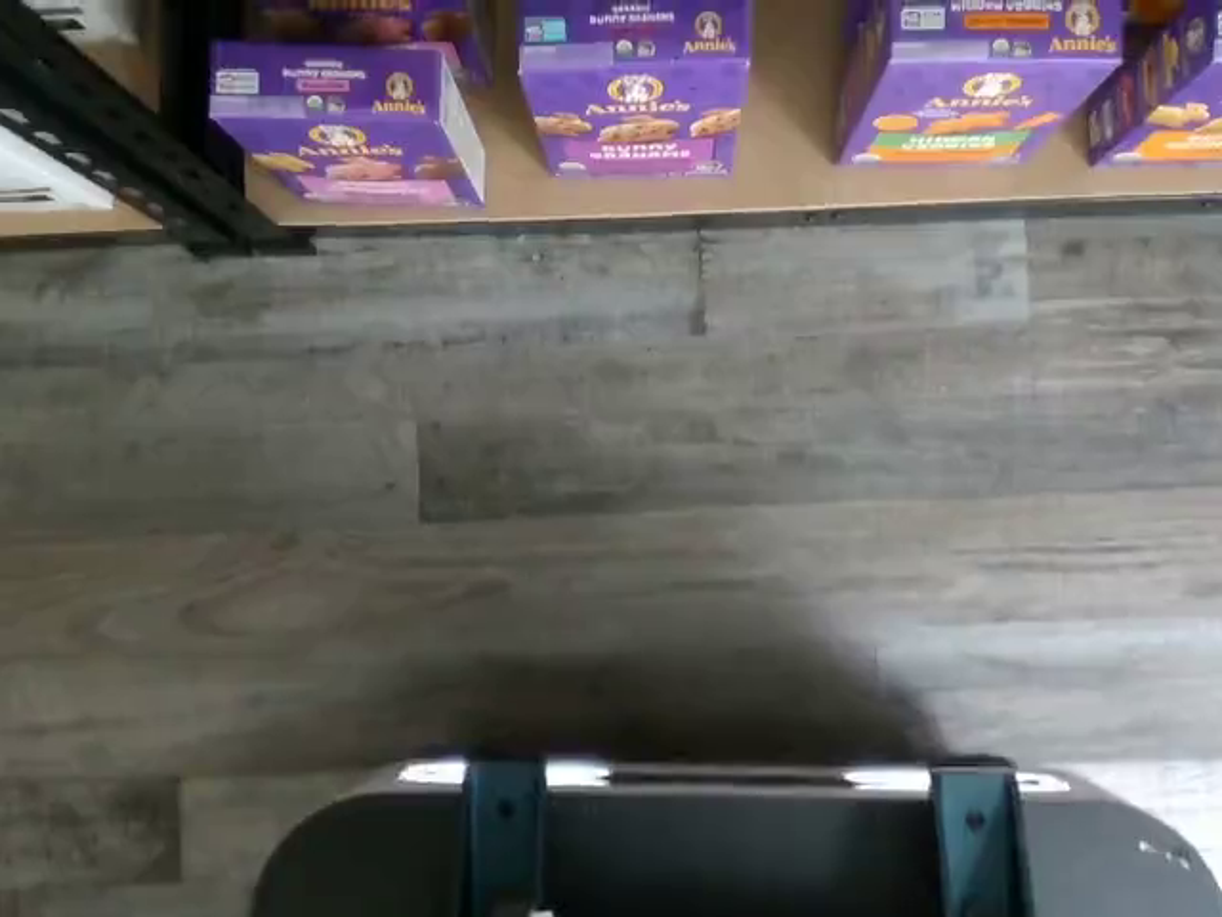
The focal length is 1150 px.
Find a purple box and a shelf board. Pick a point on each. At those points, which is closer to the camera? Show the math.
Purple box: at (634, 85), depth ≈ 71.2 cm
Shelf board: at (787, 172), depth ≈ 88.5 cm
Depths: 71.2 < 88.5
Closer to the camera: purple box
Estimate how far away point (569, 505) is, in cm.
94.1
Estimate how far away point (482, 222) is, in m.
0.905
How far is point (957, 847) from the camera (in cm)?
56.5
